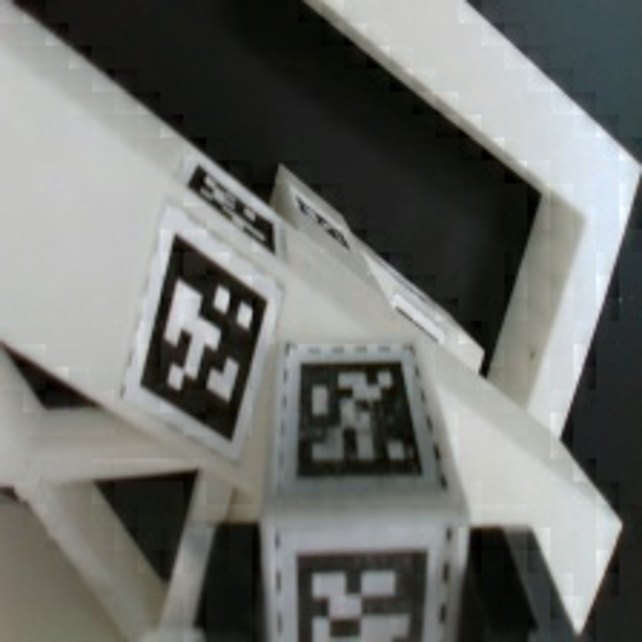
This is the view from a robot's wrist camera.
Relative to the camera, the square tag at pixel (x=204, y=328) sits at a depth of 4 inches.
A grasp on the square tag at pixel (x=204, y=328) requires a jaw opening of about 1 inch.
